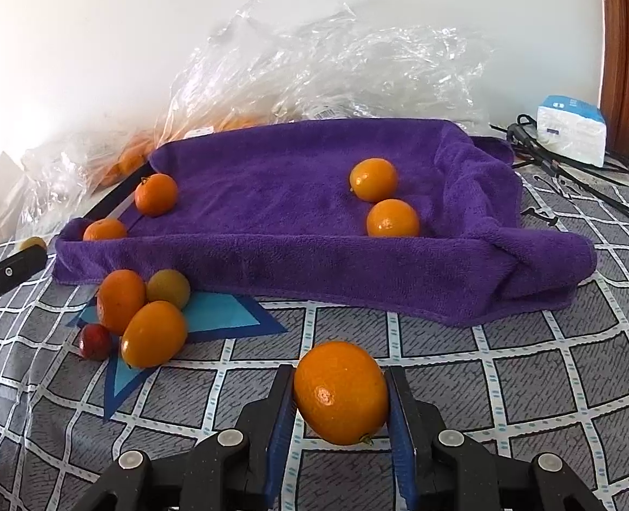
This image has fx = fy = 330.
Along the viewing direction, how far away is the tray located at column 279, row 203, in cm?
26.1
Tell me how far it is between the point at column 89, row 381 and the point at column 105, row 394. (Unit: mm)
20
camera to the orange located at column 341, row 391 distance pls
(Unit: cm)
9.1
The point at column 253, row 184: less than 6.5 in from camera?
no
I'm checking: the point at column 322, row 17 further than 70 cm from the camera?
no
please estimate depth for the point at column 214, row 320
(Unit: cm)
18.2
